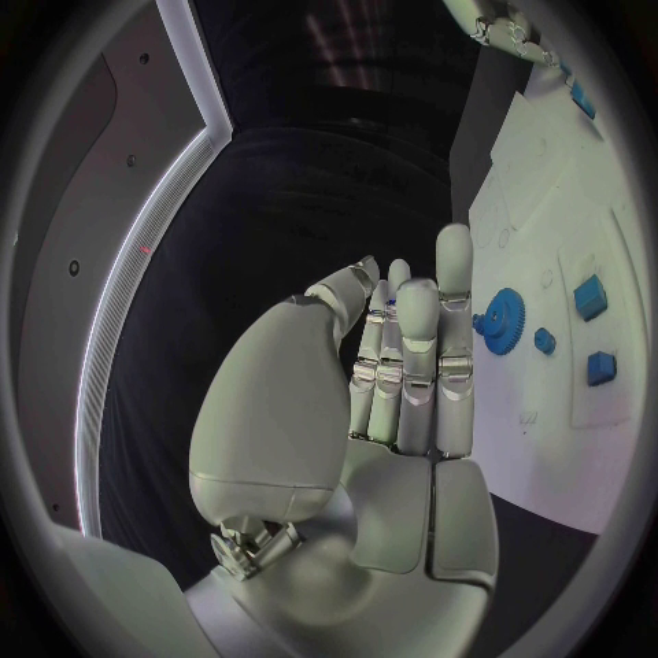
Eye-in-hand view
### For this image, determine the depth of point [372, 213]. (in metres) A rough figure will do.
0.69 m.

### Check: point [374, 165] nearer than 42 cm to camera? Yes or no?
No.

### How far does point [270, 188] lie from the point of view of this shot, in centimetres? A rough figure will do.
80 cm.

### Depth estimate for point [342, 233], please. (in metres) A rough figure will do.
0.68 m.

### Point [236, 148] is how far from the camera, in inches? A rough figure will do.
38 in.

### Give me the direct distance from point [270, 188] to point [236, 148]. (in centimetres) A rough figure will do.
61 cm.

